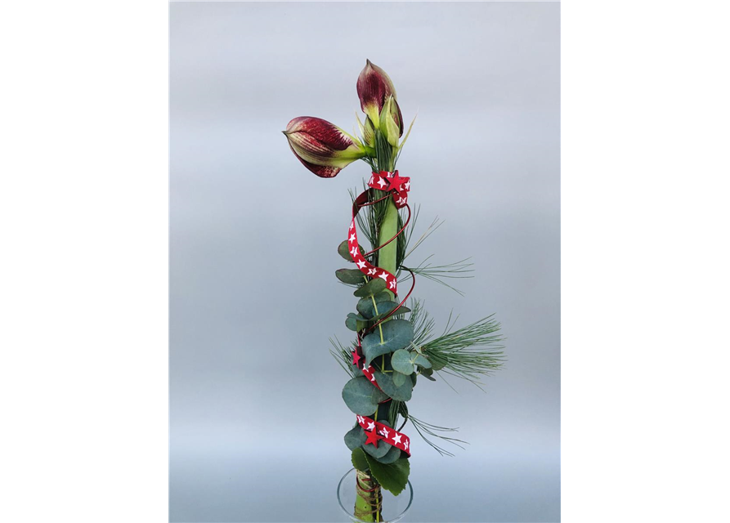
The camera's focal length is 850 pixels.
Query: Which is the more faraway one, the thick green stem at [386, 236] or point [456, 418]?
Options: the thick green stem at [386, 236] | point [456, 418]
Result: point [456, 418]
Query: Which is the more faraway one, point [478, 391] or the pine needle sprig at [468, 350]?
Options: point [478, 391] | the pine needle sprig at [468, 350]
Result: point [478, 391]
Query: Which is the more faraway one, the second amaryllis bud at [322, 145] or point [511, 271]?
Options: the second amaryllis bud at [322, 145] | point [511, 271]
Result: point [511, 271]
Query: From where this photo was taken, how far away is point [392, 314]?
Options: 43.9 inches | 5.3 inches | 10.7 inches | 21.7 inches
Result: 43.9 inches
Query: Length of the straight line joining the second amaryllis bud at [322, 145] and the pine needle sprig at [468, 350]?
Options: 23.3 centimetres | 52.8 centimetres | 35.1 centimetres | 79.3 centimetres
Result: 35.1 centimetres
